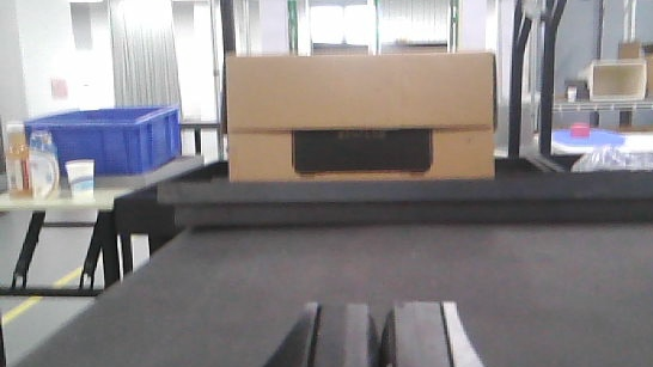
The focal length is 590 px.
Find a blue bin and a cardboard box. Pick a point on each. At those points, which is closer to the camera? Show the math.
Blue bin: pixel (128, 141), depth ≈ 149.1 cm
Cardboard box: pixel (330, 117), depth ≈ 96.6 cm
Comparison: 96.6 < 149.1
Answer: cardboard box
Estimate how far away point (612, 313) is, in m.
0.620
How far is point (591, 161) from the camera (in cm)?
164.3
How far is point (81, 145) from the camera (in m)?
1.491
